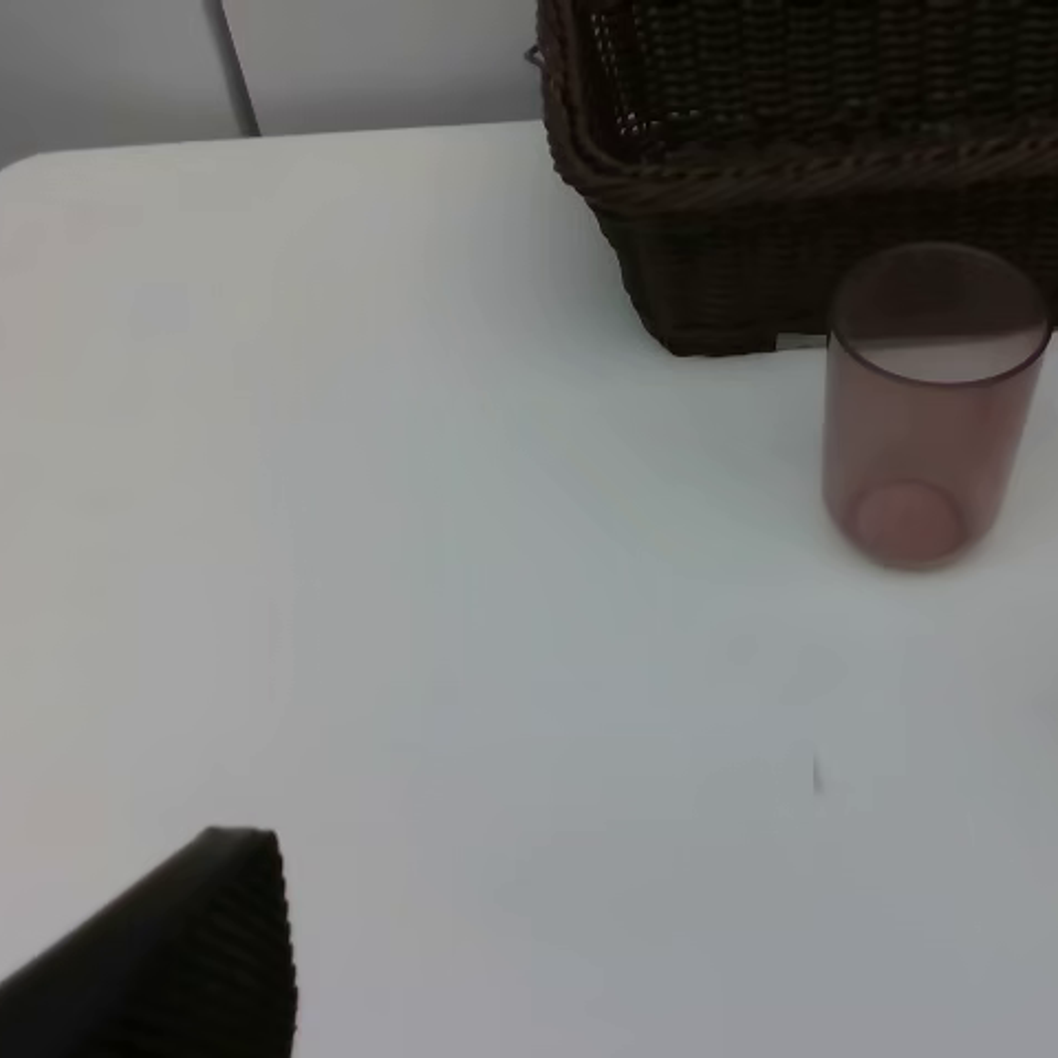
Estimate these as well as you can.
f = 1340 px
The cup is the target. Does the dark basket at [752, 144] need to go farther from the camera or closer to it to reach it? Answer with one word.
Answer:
closer
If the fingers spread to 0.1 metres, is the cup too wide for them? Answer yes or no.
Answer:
no
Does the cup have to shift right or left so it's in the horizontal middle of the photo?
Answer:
left
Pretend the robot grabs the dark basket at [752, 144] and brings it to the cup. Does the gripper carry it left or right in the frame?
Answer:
right
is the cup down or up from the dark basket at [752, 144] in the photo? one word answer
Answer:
down
